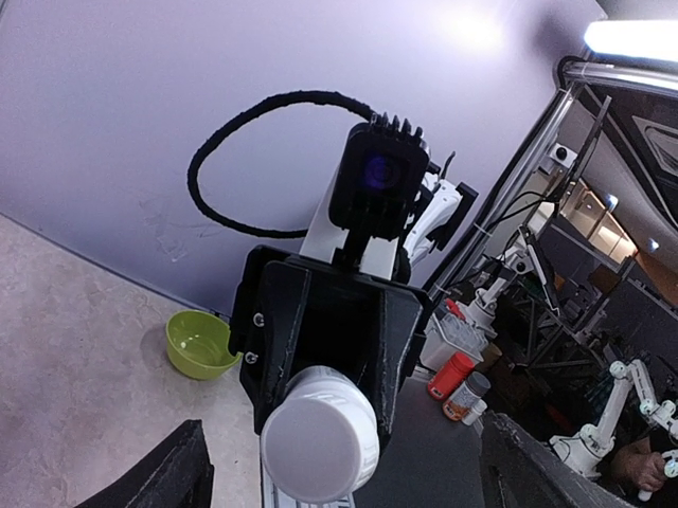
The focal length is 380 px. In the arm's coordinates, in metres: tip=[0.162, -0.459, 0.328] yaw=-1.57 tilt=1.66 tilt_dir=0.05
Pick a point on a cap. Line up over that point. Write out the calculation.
Cap: at (320, 433)
Spot straight below the gripper: (344, 439)
Gap right in the picture ≈ -0.010 m
Gap up in the picture ≈ -0.006 m
Picture right, in the arm's axes = (cos(yaw), sin(yaw)) = (cos(-1.57), sin(-1.57)) = (0.001, -1.000)
Picture up, in the arm's axes = (-sin(yaw), cos(yaw)) = (1.000, 0.001)
Move = gap right * picture right + gap up * picture up = -0.010 * (0.001, -1.000) + (-0.006) * (1.000, 0.001) = (-0.006, 0.010) m
Target = tip + move = (0.162, -0.459) + (-0.006, 0.010) = (0.156, -0.449) m
Distance to move = sqrt((-0.006)^2 + 0.010^2) = 0.012 m
Lined up before moving (within 0.02 m)? 0.012 < 0.02, so yes
